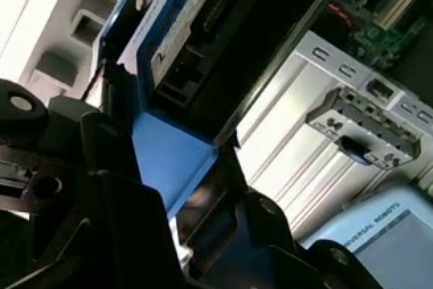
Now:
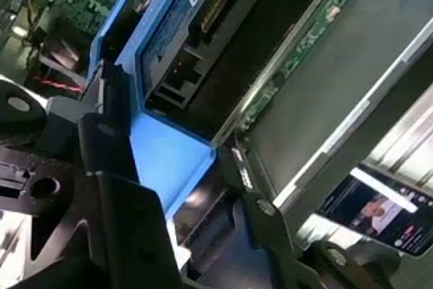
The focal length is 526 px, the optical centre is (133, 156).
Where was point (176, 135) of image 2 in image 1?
moved
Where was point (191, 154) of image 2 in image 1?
moved
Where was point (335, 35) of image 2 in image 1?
out of view
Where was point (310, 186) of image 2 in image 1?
out of view
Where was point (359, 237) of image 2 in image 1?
out of view
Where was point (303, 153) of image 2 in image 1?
out of view
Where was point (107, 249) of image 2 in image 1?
on the gripper
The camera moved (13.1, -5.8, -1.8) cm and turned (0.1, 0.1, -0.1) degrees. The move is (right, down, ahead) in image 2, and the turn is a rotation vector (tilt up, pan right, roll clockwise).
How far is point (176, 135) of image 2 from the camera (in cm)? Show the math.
Match in image 1: it moved, so can't triangulate
Depth by eye ≈ 13.5 cm
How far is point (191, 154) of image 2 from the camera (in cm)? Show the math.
Match in image 1: it moved, so can't triangulate
Depth by eye ≈ 13.8 cm
